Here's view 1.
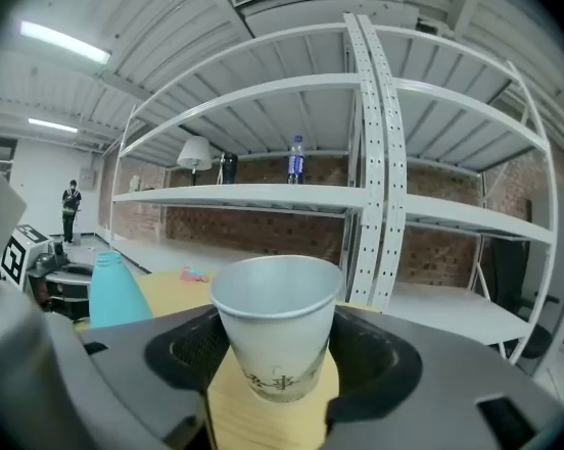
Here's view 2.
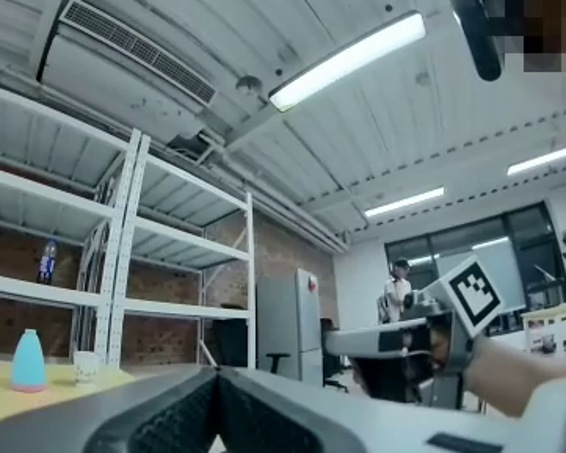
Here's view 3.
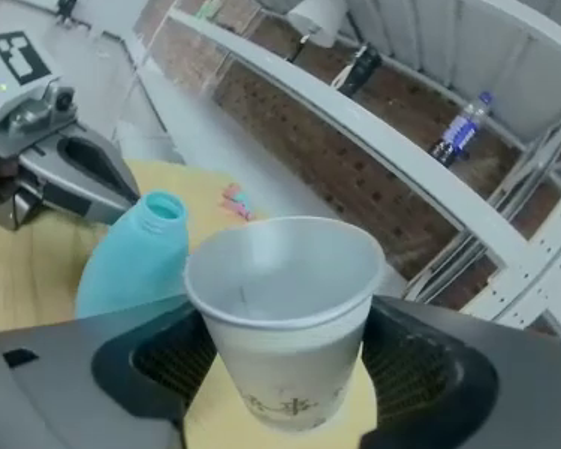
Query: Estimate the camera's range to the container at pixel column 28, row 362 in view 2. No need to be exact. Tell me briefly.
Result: That's 11 inches.
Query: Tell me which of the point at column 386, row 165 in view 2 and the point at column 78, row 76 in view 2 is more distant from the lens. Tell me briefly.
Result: That would be the point at column 386, row 165 in view 2.
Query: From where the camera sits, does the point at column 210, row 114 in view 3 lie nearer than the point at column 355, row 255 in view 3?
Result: No.
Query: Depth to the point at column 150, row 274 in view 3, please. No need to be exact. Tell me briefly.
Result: About 4 inches from the camera.
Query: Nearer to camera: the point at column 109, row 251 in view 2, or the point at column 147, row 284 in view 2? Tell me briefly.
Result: That's the point at column 109, row 251 in view 2.
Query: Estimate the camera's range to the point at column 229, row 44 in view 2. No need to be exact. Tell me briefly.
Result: Estimated at 64 inches.
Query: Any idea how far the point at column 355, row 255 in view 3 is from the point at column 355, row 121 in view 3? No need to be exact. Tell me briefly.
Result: About 16 inches apart.
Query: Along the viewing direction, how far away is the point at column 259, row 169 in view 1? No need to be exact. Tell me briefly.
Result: Maybe 48 inches.
